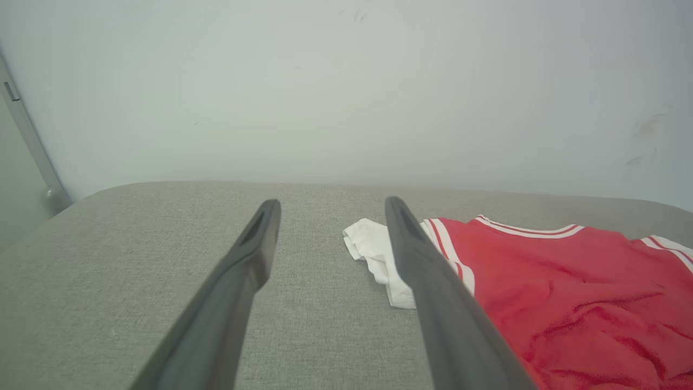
<question>Along the optical axis, what's the offset from pixel x=258, y=284 to pixel x=320, y=342?</question>
<answer>118 millimetres</answer>
<question>how far pixel x=438, y=41 from pixel x=528, y=63</question>
<answer>199 millimetres</answer>
<question>how far away is pixel x=117, y=297 from pixel x=450, y=26</question>
<answer>607 millimetres</answer>
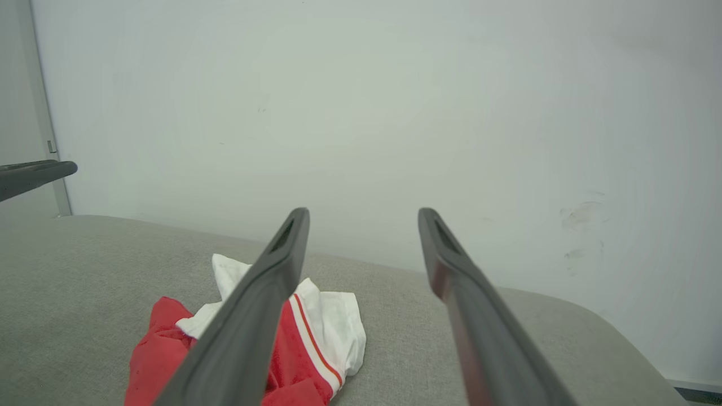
<question>Along the optical axis, what's the offset from pixel x=96, y=326 to pixel x=230, y=136?</question>
<answer>375 millimetres</answer>
<question>how far pixel x=174, y=216 from pixel x=312, y=376</question>
<answer>702 millimetres</answer>
<question>how far away is pixel x=97, y=133 from pixel x=96, y=326</question>
<answer>680 millimetres</answer>
